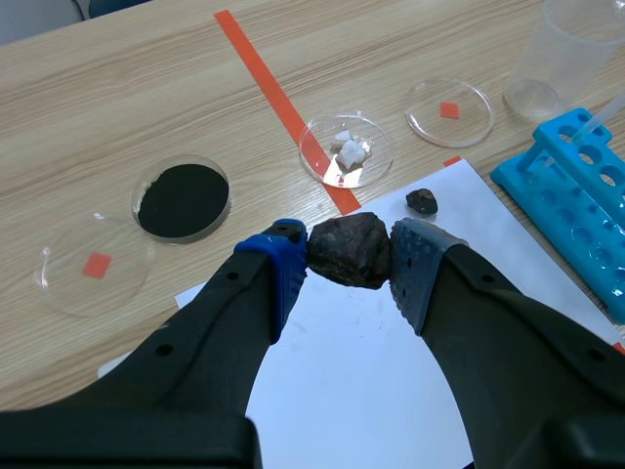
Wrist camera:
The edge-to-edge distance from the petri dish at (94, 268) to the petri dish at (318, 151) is 15.6 cm.
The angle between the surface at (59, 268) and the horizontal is 0°.
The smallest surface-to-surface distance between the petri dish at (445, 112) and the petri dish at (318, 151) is 3.1 cm.
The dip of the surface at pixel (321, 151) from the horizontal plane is 0°.
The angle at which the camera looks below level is 63°.
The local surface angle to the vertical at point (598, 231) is 83°.
